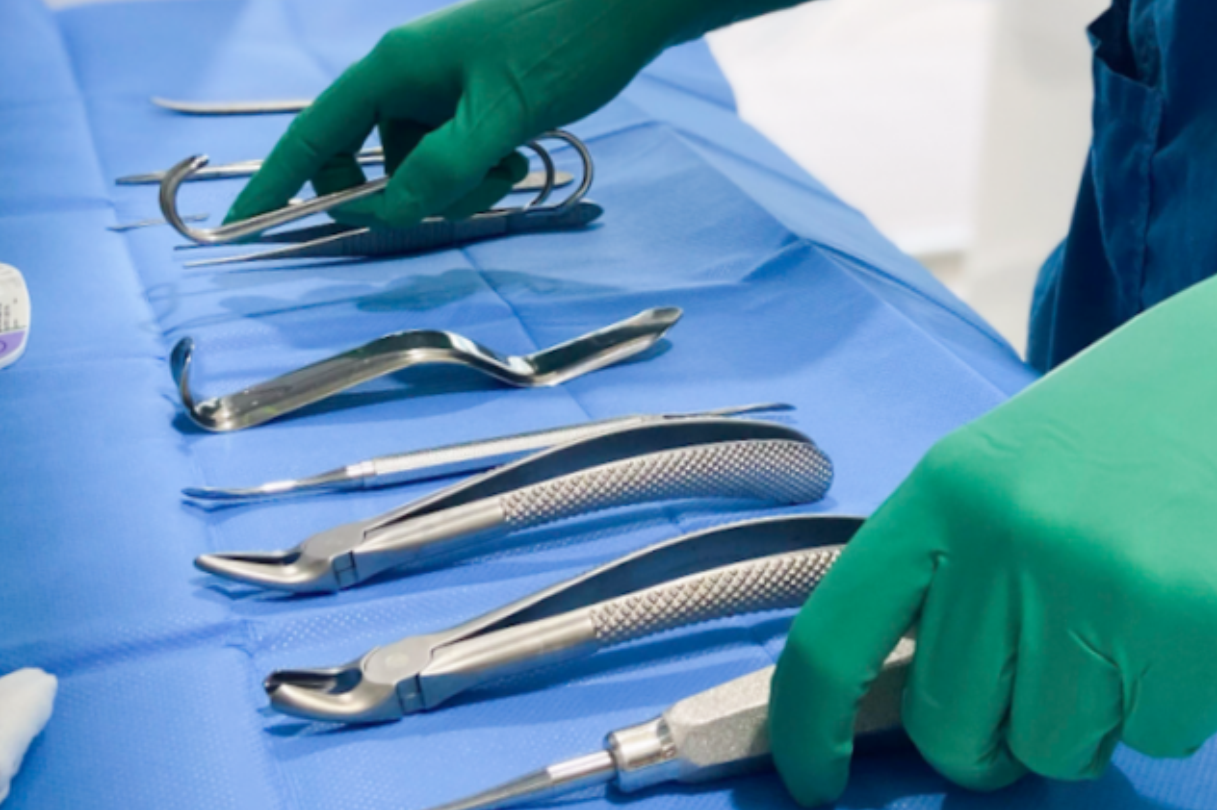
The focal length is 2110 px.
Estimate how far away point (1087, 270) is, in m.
0.794
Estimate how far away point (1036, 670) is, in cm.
45.8
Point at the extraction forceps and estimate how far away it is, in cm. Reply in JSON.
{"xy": [553, 497], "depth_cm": 54.7}
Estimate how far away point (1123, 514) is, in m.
0.456
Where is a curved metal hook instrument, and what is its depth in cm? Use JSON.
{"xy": [362, 193], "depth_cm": 72.2}
